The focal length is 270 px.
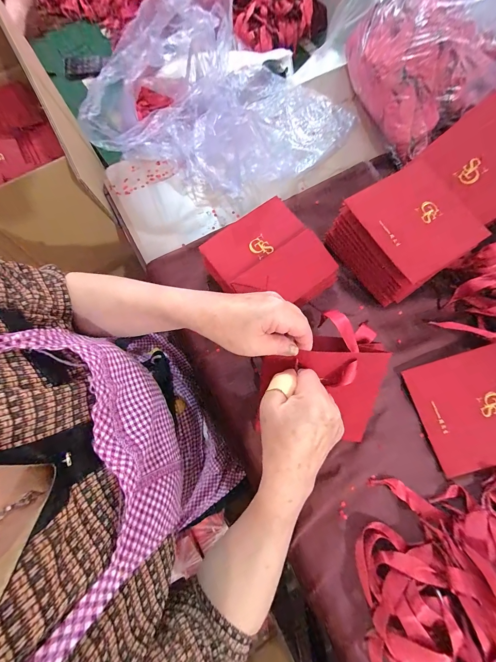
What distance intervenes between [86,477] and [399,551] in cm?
34.8

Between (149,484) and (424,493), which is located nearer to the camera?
(149,484)

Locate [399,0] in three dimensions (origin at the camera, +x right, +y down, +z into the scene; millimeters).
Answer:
(222, -484, 395)

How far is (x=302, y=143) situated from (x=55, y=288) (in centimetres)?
44.7

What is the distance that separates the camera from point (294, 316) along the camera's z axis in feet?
0.832

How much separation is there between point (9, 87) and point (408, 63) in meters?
0.871

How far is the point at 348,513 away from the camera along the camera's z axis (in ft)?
1.103

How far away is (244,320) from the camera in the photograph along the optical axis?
24.3 centimetres

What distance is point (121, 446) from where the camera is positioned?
23.4cm

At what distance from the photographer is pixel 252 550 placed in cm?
26.5

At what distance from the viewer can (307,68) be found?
705 mm

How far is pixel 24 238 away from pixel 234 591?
57.5 cm

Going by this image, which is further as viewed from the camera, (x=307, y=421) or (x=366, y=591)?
(x=366, y=591)

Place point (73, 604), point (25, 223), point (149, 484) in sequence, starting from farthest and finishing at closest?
point (25, 223) > point (149, 484) > point (73, 604)

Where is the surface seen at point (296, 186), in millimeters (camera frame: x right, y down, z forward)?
(81, -243, 453)

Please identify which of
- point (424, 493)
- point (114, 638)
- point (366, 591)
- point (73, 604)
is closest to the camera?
point (73, 604)

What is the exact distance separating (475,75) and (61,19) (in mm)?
1290

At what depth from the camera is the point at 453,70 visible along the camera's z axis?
1.251ft

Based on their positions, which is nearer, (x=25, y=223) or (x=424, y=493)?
(x=424, y=493)

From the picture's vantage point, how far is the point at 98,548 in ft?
0.627

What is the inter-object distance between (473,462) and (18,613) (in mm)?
455

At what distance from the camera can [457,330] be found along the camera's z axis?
388 millimetres

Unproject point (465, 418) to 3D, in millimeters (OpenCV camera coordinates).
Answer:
(286, 114, 353)
